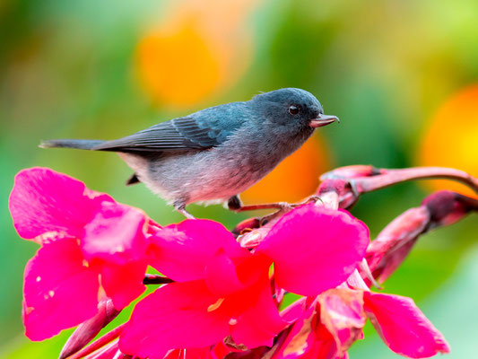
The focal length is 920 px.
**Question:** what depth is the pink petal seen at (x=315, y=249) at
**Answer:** 14.2 in from the camera.

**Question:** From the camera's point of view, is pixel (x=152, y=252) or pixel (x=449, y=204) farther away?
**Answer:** Pixel (x=449, y=204) is farther.

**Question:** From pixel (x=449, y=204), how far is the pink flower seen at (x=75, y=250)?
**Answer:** 9.0 in

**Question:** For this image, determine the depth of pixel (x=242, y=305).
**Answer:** Maybe 14.4 in.

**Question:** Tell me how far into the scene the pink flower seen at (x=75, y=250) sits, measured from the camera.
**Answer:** Roughly 14.2 in from the viewpoint.

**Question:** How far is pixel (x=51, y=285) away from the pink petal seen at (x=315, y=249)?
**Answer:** Best guess: 4.1 in.

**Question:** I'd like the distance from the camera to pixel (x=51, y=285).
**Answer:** The camera is 14.0 in from pixel (x=51, y=285).

